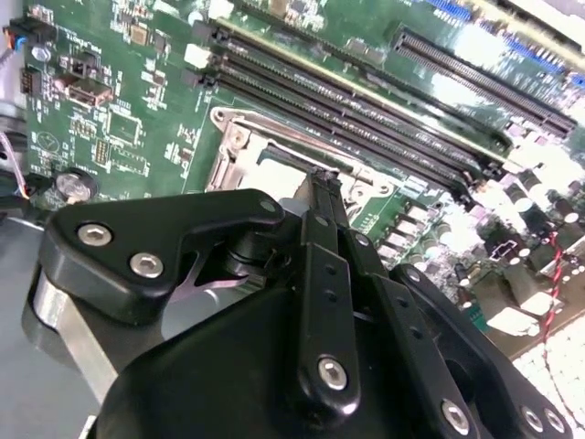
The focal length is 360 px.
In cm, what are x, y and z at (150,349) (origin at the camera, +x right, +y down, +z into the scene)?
(-2.5, 2.3, 6.3)

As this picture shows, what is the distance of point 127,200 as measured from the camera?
8.4cm

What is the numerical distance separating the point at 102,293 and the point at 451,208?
18.1 cm

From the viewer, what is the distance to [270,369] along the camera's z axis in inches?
2.64

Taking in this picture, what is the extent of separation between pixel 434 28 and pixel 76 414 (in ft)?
0.774

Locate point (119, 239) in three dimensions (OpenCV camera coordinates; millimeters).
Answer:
(-36, 4, 75)

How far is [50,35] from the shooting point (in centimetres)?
16.2

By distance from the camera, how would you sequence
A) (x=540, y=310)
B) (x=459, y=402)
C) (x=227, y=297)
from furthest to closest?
1. (x=227, y=297)
2. (x=540, y=310)
3. (x=459, y=402)

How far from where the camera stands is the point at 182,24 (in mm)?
157

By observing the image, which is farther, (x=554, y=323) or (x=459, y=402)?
(x=554, y=323)

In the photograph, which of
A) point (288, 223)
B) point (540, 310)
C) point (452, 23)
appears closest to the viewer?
point (288, 223)

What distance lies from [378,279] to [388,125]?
0.324ft

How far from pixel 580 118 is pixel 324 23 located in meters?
0.125

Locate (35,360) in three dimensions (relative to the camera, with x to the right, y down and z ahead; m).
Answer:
(-0.128, 0.071, 0.178)

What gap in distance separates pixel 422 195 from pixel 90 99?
174 mm

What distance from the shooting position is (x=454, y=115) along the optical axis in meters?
0.167

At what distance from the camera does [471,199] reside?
0.177 m

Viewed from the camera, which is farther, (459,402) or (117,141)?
(117,141)

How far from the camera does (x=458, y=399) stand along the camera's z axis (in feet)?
0.229

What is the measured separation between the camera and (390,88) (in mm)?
148

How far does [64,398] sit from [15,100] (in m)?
0.163

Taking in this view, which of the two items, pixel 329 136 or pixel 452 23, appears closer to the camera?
pixel 452 23

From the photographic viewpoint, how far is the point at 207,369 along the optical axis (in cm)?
6.1
